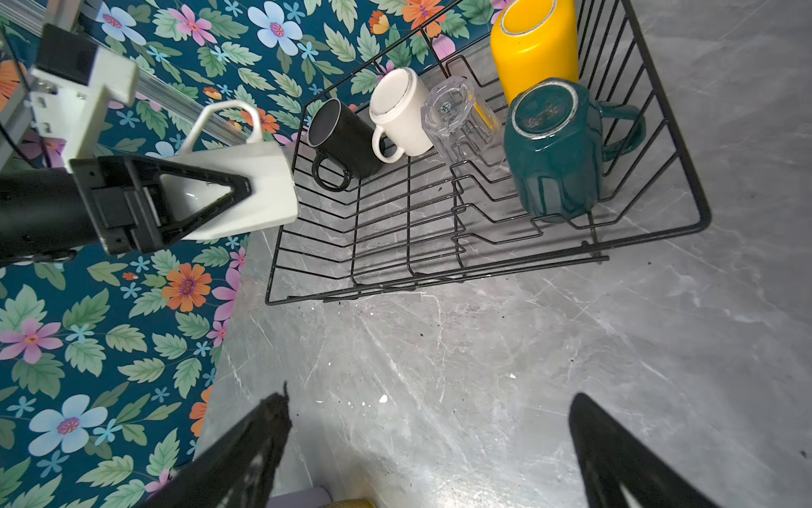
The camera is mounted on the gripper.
(1) Considering only straight-line distance, is the black mug seen at 339,134 more than 640 millimeters from the gripper's fingertips?
A: No
B: Yes
Solution: A: No
(2) select left or right: which way must the green mug seen at 556,152 move to be horizontally centred in the image?
A: left
B: right
Solution: A: left
(3) Direction to move the tall white mug seen at 401,92 so it's aligned with the gripper (right/left, image frame)?
A: right
B: left
Solution: A: right
(4) Should the gripper go down or up in the frame to narrow its gap to the tall white mug seen at 401,92?
A: down
B: up
Solution: B: up
(5) If the robot picked up the green mug seen at 556,152, which horizontal direction would it need to carry it to reach the black dish rack seen at 432,223?
A: right
B: left
Solution: B: left
(6) Destination is the black mug seen at 339,134. Moving the green mug seen at 556,152 there: closer to the camera or farther from the camera?
A: farther
B: closer
Solution: A: farther
